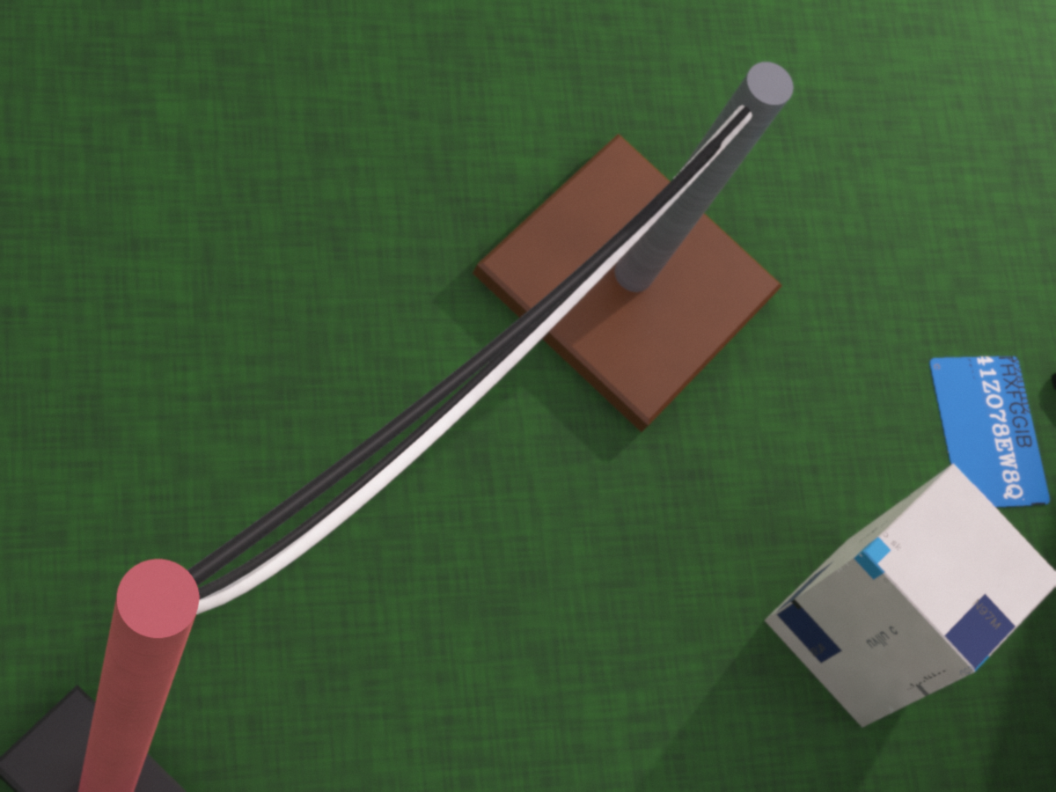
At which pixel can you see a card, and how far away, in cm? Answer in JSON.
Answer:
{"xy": [990, 428], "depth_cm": 103.3}

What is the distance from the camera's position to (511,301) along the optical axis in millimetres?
979

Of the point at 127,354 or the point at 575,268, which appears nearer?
the point at 127,354

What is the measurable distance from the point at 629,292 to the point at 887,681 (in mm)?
240

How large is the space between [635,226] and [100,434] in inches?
11.18

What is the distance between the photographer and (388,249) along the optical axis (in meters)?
0.982

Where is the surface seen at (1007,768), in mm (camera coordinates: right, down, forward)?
(243, 189, 964)

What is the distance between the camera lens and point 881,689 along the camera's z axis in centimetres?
91.3

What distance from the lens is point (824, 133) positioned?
3.533ft

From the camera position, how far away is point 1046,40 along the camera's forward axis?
3.745 feet

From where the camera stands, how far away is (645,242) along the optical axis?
94.9cm

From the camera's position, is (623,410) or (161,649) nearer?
(161,649)

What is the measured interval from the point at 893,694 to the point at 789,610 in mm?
65

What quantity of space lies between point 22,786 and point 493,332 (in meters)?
0.324

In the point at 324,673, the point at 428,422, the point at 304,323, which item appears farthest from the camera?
the point at 304,323

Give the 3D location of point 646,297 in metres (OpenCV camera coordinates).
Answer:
(0.062, -0.052, 0.993)

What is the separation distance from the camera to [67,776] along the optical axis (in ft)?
2.738

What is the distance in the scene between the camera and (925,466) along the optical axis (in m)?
1.015
